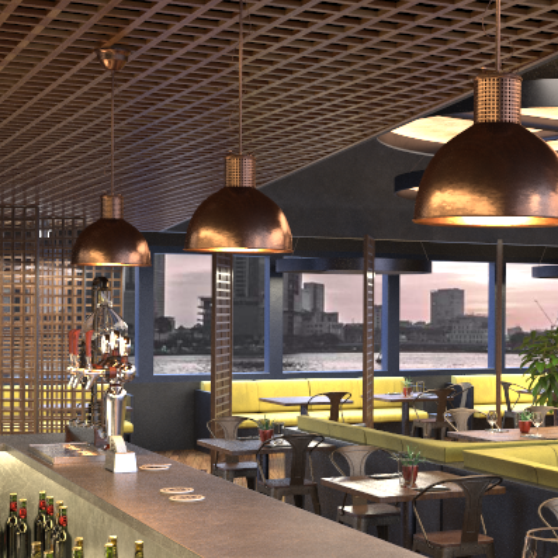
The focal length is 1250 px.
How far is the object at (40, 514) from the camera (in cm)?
472.7
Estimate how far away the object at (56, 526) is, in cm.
448.5
